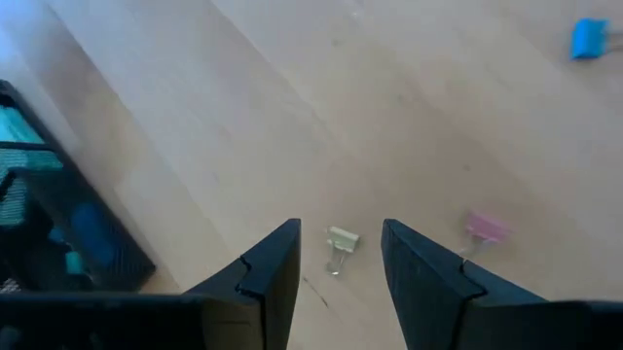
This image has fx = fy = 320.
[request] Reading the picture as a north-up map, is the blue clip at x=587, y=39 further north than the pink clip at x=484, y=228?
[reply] yes
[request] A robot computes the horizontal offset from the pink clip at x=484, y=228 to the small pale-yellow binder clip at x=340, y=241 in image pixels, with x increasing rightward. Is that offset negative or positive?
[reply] negative
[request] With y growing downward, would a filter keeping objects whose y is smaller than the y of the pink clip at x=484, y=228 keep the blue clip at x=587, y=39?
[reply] yes
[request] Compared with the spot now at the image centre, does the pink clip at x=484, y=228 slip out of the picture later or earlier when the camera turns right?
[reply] later
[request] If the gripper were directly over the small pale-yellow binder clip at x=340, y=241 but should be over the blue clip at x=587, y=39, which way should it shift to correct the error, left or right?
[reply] right
